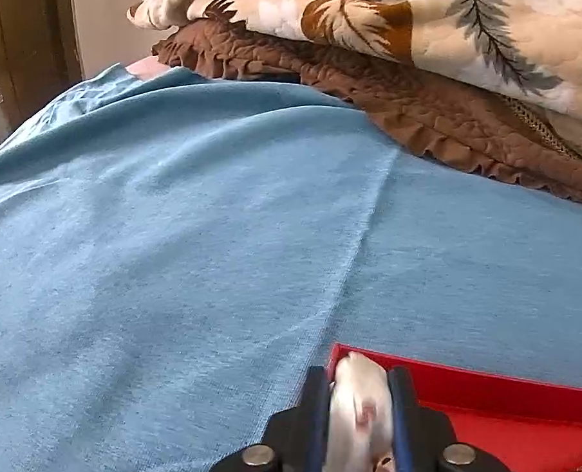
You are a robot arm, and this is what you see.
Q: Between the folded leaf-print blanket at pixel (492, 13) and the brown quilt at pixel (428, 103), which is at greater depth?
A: the brown quilt
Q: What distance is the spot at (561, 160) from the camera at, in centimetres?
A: 32.6 centimetres
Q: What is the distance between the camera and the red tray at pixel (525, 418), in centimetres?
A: 16.9 centimetres
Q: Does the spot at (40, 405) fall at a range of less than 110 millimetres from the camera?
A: no
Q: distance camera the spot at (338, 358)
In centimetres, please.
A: 17.3 centimetres
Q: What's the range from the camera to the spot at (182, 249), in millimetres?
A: 275 millimetres
